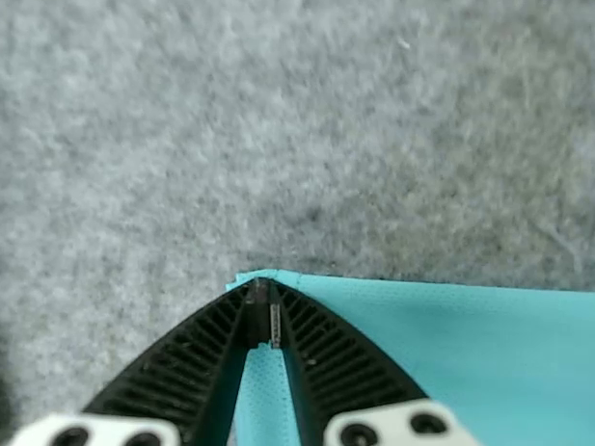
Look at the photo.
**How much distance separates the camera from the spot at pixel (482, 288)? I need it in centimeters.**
12.0 cm

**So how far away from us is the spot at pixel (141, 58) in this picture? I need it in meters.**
0.103 m

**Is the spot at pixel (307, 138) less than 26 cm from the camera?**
yes

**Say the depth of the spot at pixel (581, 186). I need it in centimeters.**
11.6 cm

